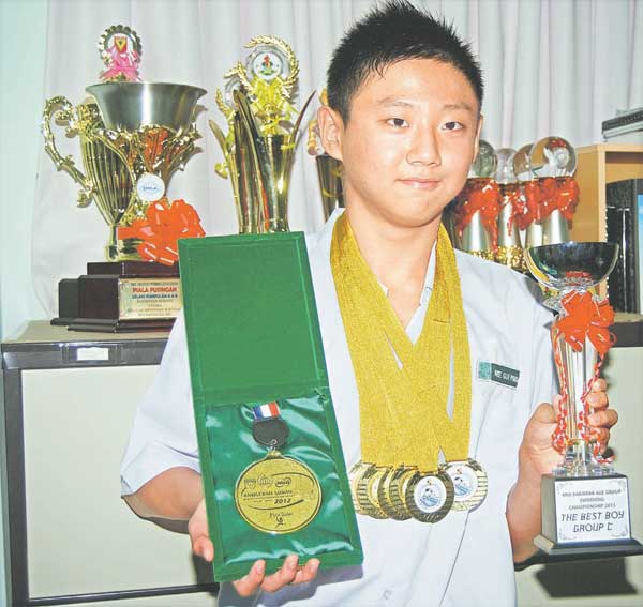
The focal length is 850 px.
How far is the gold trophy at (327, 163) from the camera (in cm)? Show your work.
Edges: (319, 93), (341, 208)
Actual size: about 25.1 cm
Apparent size = sqrt((341 - 319)^2 + (208 - 93)^2) = 117 px
Distance from the camera = focal length * actual size / apparent size = 850 * 25.1 / 117 = 182.4 cm
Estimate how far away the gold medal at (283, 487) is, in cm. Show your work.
Edges: (234, 492), (321, 492)
Actual size: about 9.8 cm
Apparent size = 321 - 234 = 87 px
Distance from the camera = focal length * actual size / apparent size = 850 * 9.8 / 87 = 95.7 cm
